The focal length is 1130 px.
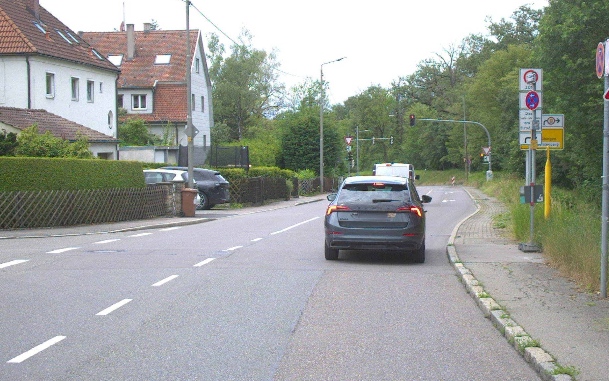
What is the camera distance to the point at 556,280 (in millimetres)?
15413

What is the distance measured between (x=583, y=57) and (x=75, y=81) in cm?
2438

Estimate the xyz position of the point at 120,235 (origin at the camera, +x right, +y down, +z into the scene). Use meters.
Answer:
(-4.29, 1.05, 26.25)

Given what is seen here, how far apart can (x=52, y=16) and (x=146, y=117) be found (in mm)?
16616

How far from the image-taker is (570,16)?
1754 inches

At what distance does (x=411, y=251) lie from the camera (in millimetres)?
18187

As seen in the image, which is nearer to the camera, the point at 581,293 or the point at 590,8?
the point at 581,293

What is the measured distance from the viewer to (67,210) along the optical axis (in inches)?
1156

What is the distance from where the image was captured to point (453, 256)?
20.9 m

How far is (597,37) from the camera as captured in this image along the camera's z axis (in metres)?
43.0

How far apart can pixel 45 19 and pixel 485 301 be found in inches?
1879

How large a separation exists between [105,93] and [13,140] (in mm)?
25088

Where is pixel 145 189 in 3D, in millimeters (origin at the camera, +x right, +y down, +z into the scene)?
(-4849, -36, 34470)

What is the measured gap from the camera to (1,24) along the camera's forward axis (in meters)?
53.0

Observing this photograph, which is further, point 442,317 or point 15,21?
point 15,21

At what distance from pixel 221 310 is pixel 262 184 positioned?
38.1 metres

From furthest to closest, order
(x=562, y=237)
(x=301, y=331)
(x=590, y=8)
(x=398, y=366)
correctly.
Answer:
(x=590, y=8)
(x=562, y=237)
(x=301, y=331)
(x=398, y=366)

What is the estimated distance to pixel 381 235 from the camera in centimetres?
1817

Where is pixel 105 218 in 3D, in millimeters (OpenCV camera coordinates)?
(-5412, 762, 30635)

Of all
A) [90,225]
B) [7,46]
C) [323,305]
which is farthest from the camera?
[7,46]

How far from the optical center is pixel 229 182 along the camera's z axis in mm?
45028

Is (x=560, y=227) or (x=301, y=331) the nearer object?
(x=301, y=331)

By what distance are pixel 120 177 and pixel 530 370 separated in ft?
80.6
